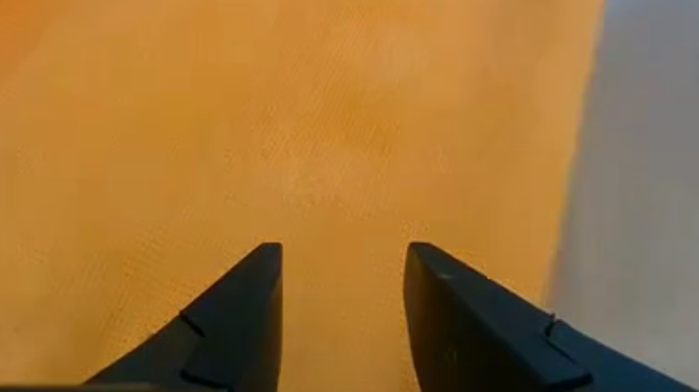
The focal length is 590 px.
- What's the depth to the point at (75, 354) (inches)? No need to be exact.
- Seen from the camera, the point at (75, 354) lies at a depth of 5in.
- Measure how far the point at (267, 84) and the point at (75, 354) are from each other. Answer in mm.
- The distance of the point at (267, 84) from the point at (75, 354) is about 91mm.
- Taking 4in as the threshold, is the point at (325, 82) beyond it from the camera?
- Yep
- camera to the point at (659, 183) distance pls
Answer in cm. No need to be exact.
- From the viewpoint of this photo, the point at (659, 183) is 18cm away.
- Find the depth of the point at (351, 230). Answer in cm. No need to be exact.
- The camera is separated from the point at (351, 230) by 15cm.
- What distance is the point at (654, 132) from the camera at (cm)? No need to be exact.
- The distance from the camera to the point at (654, 132) is 19cm.
